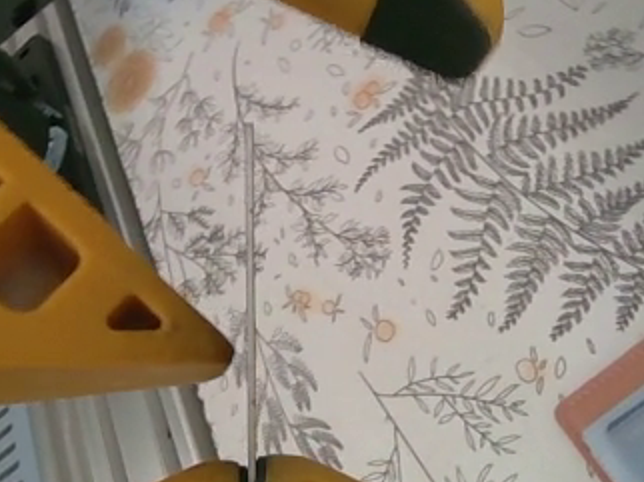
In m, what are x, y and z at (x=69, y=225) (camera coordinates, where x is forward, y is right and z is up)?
(0.091, -0.030, 0.002)

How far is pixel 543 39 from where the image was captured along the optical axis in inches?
12.38

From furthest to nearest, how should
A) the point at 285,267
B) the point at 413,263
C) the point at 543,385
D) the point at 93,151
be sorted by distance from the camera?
the point at 93,151
the point at 285,267
the point at 413,263
the point at 543,385

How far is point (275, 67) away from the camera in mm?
388

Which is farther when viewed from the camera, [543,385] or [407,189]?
[407,189]

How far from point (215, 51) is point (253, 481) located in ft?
1.18

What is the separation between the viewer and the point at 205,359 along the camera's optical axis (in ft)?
0.32

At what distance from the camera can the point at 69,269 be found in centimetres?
9.7

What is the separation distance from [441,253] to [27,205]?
0.23 meters

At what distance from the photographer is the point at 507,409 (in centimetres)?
27.3

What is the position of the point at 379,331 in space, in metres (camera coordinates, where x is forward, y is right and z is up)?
(0.309, 0.021, -0.034)

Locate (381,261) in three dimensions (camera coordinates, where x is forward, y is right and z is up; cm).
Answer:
(31.9, 2.3, -0.8)

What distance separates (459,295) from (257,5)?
8.00 inches

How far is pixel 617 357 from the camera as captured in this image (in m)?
0.26

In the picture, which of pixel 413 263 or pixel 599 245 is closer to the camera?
pixel 599 245

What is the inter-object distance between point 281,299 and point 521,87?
0.13 meters

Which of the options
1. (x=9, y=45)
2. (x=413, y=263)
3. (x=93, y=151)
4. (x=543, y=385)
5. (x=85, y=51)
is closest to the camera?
(x=543, y=385)

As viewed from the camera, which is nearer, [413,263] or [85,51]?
[413,263]

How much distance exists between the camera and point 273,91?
38.4cm

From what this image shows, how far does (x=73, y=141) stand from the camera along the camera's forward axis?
1.464ft

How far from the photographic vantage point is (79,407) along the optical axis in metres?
0.38

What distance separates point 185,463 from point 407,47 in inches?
9.80

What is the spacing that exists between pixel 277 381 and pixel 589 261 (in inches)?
5.11
